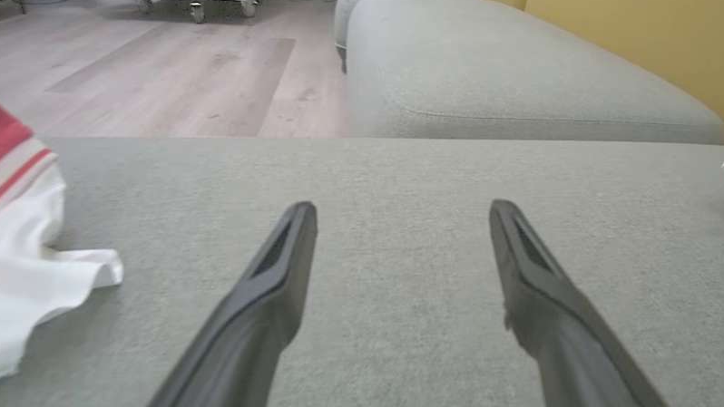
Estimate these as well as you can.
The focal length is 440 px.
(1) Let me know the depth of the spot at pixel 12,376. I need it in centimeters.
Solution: Depth: 18.6 cm.
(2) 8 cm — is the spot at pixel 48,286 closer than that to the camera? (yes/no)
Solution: No
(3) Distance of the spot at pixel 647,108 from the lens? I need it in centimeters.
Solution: The spot at pixel 647,108 sits about 61.6 cm away.
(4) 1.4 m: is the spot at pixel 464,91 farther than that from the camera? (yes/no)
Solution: No
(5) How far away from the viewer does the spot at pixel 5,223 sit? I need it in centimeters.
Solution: Its depth is about 22.7 cm.
